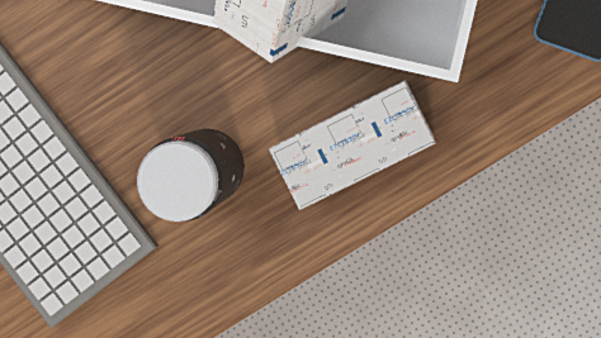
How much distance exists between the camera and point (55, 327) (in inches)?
40.17

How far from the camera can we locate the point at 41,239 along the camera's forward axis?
3.265 feet

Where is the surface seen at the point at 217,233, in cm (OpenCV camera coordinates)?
(-7.8, 6.1, 99.3)

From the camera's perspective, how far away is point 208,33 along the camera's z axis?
3.199 feet

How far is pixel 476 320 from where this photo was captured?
1.88 m

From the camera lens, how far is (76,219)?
993 millimetres

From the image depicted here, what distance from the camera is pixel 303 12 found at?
0.82 meters

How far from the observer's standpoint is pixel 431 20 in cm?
94.7

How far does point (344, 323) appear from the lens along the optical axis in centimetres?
190.2

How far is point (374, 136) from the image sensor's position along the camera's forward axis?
35.30 inches
